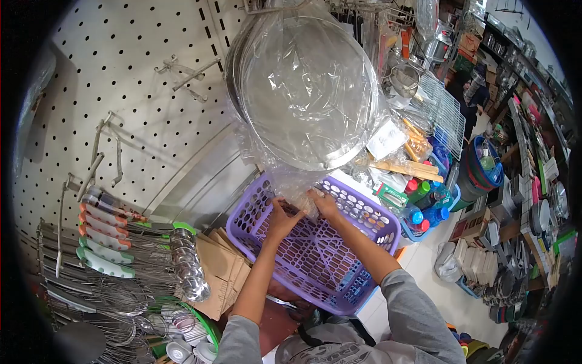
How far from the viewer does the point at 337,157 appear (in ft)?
1.14

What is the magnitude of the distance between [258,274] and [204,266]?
162 millimetres

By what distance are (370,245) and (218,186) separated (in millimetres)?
447

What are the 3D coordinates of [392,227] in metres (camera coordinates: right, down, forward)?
(0.270, 0.128, 0.477)

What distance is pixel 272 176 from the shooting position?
0.30 m

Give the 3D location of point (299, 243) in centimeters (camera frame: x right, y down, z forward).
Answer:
(0.3, 20.0, 60.4)

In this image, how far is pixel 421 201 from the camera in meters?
0.70

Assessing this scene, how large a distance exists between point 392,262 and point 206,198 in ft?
1.71

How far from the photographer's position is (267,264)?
42.0 centimetres

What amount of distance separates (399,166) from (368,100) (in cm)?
38.0

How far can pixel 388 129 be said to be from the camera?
26.73 inches

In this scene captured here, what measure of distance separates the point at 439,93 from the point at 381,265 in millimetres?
1030

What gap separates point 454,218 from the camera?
4.343 ft

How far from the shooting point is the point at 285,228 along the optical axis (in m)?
0.49

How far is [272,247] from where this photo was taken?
1.469ft

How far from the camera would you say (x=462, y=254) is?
3.143 feet

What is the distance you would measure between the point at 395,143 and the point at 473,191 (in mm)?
843

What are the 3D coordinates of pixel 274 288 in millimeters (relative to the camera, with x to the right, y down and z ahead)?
(-77, 343, 536)
